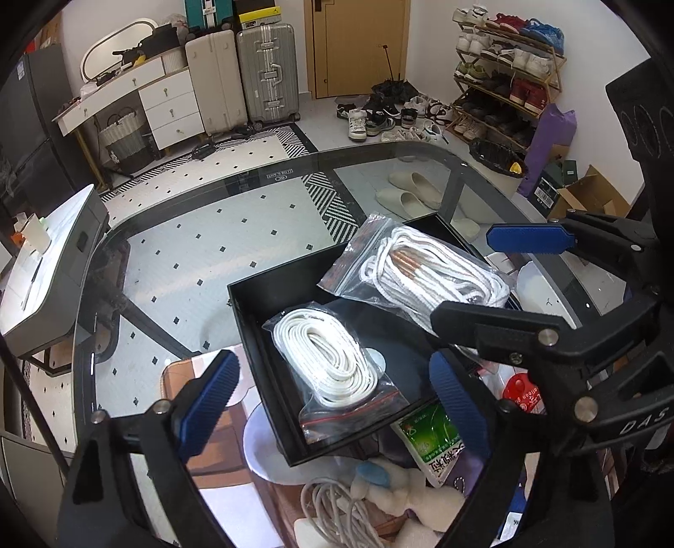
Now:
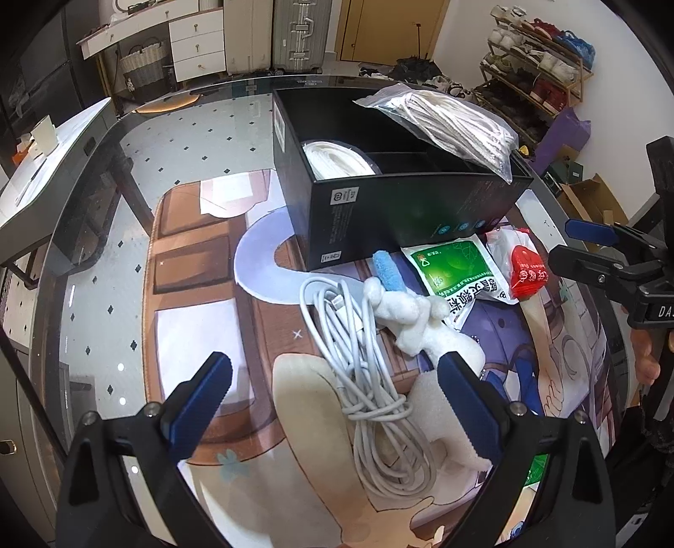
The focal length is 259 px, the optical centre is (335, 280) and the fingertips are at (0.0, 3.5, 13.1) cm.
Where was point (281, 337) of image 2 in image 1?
[296, 508]
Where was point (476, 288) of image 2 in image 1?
[459, 448]
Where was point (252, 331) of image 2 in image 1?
[273, 506]
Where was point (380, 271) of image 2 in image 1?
[363, 475]
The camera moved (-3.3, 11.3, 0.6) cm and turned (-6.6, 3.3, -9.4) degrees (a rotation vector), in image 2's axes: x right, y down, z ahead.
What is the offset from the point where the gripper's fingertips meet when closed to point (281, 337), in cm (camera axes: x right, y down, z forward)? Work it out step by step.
Same point in image 1: (296, 508)
Lens distortion: too large to triangulate
Depth ≈ 14.4 cm
Right of the camera ≈ -3.1 cm
Down from the camera ≈ 3.3 cm
Offset = (right, down, depth) − fingertips = (-3.1, 3.3, 14.4) − (0.0, 3.5, 13.1) = (-3.1, -0.2, 1.3) cm
Would closing now pinch that exact spot? maybe
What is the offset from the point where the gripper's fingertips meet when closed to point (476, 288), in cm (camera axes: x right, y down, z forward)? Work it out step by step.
Same point in image 1: (459, 448)
Lens distortion: too large to triangulate
Depth ≈ 15.7 cm
Right of the camera ≈ 9.5 cm
Down from the camera ≈ 0.6 cm
Offset = (right, down, depth) − fingertips = (9.5, 0.6, 15.7) − (0.0, 3.5, 13.1) = (9.5, -2.9, 2.6) cm
Would closing now pinch that exact spot? no
